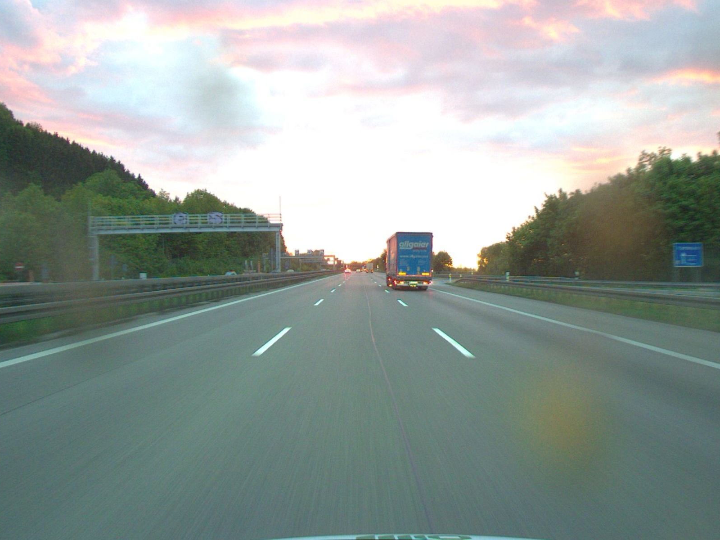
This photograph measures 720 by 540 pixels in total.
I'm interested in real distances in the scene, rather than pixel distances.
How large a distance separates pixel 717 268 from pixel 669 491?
58510 mm

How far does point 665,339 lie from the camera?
1598cm

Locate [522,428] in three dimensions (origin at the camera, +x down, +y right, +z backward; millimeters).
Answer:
(1456, 1564, -6969)

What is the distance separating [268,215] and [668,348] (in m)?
65.7

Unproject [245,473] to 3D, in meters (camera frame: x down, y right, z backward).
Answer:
(1.47, -0.87, -5.54)

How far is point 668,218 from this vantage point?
59.7 m

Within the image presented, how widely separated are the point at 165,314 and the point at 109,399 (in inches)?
645

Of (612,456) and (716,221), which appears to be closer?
(612,456)

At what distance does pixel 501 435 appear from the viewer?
678 cm

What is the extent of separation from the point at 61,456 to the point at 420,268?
149 ft

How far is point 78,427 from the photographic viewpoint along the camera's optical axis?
23.4 ft

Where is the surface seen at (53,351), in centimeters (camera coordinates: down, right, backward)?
(144, -570, -1365)

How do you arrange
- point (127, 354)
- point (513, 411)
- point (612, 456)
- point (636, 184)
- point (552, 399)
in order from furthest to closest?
point (636, 184) > point (127, 354) > point (552, 399) > point (513, 411) > point (612, 456)

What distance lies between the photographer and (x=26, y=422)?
7299 mm

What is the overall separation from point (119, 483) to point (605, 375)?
7.46m

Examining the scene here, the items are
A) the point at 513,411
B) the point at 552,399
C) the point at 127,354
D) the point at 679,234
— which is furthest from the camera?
the point at 679,234

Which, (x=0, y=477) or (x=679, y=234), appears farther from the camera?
(x=679, y=234)

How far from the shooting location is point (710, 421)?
7419mm

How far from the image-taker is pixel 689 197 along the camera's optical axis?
60343 mm

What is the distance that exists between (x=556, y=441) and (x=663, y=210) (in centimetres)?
5732

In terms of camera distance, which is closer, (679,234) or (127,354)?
(127,354)

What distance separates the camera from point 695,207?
58089mm

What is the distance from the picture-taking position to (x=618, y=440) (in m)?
6.54
